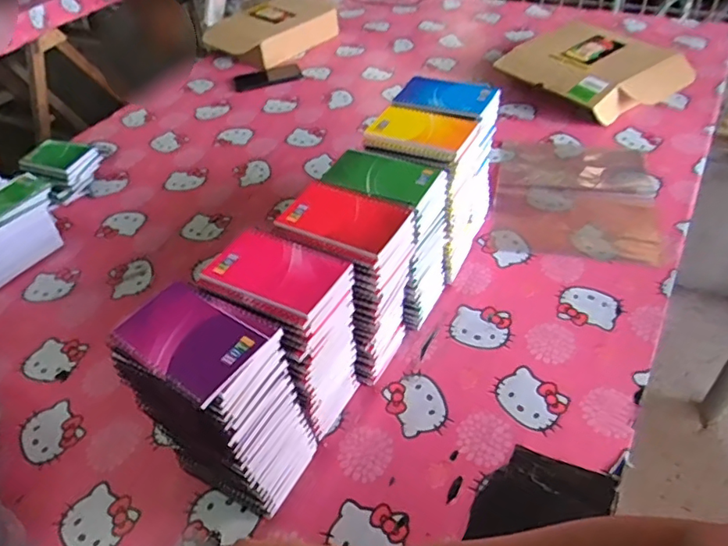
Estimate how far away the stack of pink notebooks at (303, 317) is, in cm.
63.1
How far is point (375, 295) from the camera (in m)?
0.629
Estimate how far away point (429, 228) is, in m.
0.687
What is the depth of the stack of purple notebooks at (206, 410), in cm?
56.7
